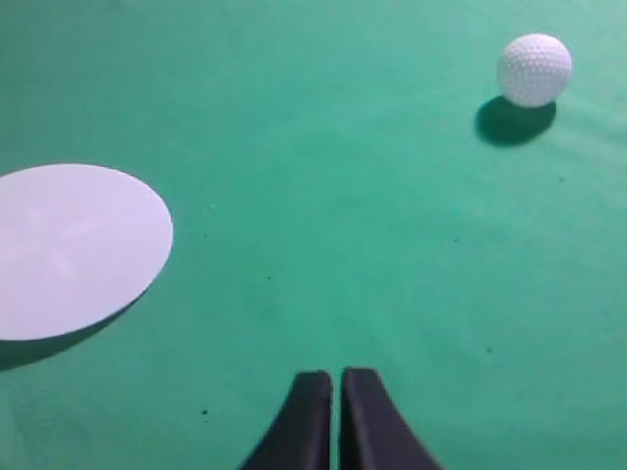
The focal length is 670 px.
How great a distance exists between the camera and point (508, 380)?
0.264 metres

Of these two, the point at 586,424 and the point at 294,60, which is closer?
the point at 586,424

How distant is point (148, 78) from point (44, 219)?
0.472 ft

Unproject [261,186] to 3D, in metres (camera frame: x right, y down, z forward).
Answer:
(-0.028, -0.026, 0.362)

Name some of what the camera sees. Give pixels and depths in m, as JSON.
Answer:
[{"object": "plate", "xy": [43, 249], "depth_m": 0.334}, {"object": "ball", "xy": [536, 71], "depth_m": 0.358}]

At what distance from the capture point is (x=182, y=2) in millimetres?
524

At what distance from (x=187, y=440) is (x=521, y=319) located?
0.146 metres

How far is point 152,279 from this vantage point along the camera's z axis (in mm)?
318

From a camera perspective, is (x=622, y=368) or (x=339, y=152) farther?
(x=339, y=152)

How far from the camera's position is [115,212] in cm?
35.1

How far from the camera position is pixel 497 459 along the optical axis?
0.795ft

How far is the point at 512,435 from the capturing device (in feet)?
0.814

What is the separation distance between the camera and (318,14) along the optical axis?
1.601 feet

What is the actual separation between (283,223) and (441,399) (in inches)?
4.89

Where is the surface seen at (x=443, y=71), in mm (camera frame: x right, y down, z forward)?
(81, -102, 421)

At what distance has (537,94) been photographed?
366mm

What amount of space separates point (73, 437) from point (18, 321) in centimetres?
6.6

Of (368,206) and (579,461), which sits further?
(368,206)
